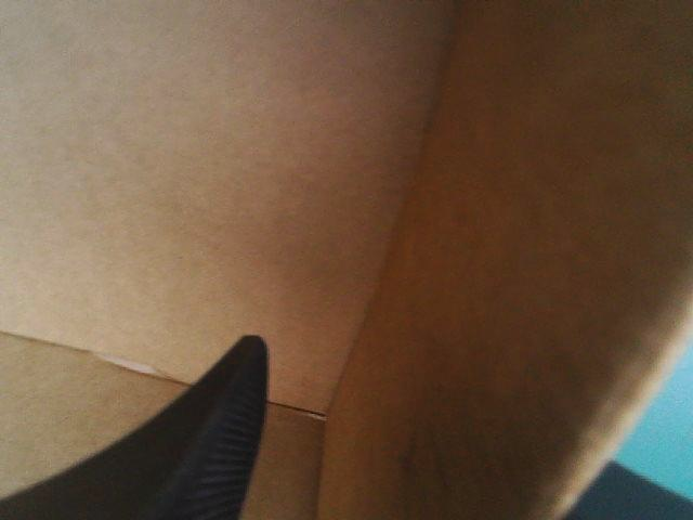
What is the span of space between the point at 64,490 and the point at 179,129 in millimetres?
129

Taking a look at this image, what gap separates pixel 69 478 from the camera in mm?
67

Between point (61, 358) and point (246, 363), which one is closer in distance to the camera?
point (246, 363)

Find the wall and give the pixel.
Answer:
(509,304)

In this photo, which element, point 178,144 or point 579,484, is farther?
point 178,144

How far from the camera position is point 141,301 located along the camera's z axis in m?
0.189

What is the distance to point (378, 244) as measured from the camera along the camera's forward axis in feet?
0.590

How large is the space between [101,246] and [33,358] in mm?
50

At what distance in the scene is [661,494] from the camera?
0.066 meters

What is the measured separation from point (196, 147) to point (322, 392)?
0.097 metres

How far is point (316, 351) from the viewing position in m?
0.191

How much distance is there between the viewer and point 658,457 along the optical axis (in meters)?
0.202

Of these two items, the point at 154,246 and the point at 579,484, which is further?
the point at 154,246

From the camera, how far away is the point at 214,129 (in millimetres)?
174

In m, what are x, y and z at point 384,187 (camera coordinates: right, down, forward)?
(0.013, -0.015, 0.175)

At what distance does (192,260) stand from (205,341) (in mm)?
30

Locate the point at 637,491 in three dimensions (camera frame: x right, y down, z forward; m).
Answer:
(0.036, 0.032, 0.067)

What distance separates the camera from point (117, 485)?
65 millimetres
